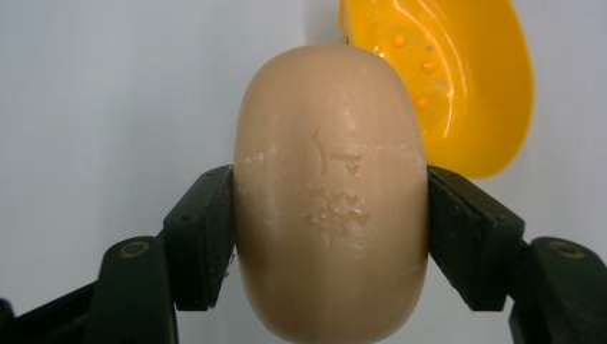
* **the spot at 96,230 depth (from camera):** 16.9 centimeters
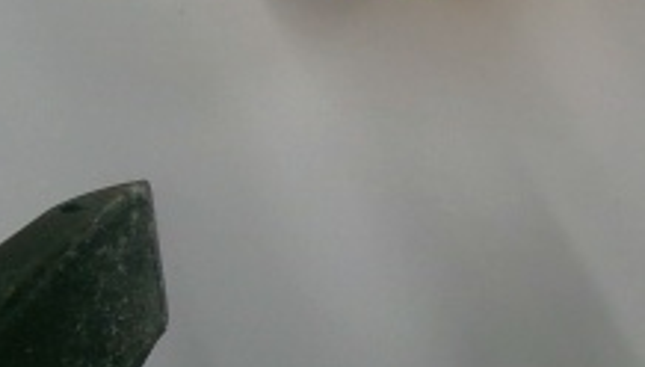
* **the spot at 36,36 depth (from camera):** 18.5 centimeters
